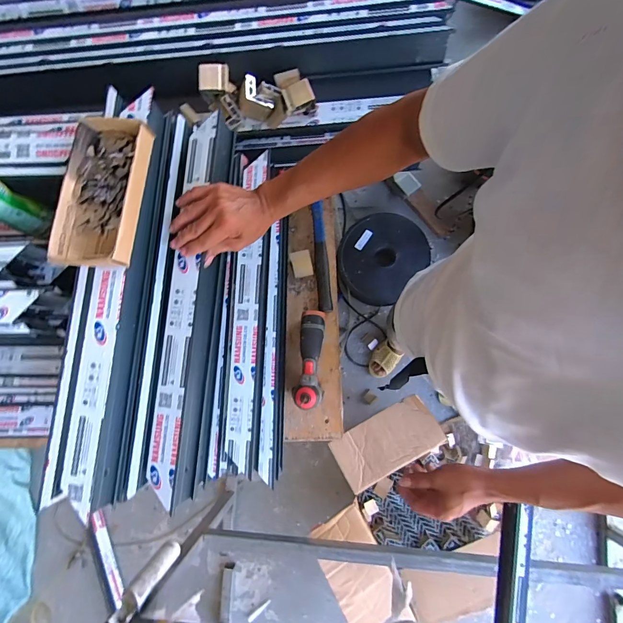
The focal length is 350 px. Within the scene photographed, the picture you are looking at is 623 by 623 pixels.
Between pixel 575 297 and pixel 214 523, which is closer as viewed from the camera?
pixel 575 297

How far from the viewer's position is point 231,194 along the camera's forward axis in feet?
1.627

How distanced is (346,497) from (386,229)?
1.026 metres

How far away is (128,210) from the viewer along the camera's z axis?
0.469 m

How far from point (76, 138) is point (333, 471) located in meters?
1.322

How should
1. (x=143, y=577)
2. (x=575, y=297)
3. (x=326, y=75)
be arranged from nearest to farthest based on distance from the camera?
(x=575, y=297)
(x=326, y=75)
(x=143, y=577)

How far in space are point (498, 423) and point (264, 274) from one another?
420 millimetres

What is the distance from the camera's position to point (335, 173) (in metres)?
0.474

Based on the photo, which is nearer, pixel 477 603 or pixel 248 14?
pixel 248 14

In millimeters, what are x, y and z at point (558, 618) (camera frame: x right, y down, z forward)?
(858, 1068, 1229)

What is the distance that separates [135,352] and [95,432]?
140 mm

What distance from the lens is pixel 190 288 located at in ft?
1.660

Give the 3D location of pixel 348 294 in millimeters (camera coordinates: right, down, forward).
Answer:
(148, -69, 1426)

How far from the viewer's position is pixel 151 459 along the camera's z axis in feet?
1.556

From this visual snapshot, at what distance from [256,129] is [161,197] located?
0.228 meters

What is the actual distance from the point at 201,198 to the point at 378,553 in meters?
1.037

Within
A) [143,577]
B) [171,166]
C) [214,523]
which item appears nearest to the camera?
[171,166]

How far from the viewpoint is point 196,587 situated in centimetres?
126.5

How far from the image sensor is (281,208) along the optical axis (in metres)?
0.502

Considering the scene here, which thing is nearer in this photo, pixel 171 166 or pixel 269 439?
pixel 171 166

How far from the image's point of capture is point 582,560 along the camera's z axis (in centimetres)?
121.7

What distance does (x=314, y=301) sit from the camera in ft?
2.521

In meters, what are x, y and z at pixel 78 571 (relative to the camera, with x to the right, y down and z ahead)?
(-0.892, 0.996, 1.355)
